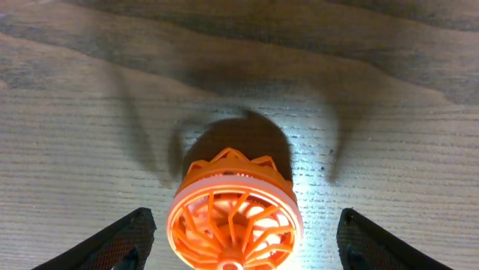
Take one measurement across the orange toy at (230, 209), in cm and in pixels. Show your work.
Actual size ≈ 4.4 cm
Edges: (170, 209), (298, 209)
Size in pixels = 298 - 170 = 128 px
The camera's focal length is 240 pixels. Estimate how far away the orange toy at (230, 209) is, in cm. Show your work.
Depth = focal length * actual size / size in pixels = 240 * 4.4 / 128 = 8.2 cm
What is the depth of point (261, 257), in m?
0.09
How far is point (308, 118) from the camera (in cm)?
9.2
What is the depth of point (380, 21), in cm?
7.6
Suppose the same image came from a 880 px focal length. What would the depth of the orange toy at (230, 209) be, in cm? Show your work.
Depth = focal length * actual size / size in pixels = 880 * 4.4 / 128 = 30.3 cm
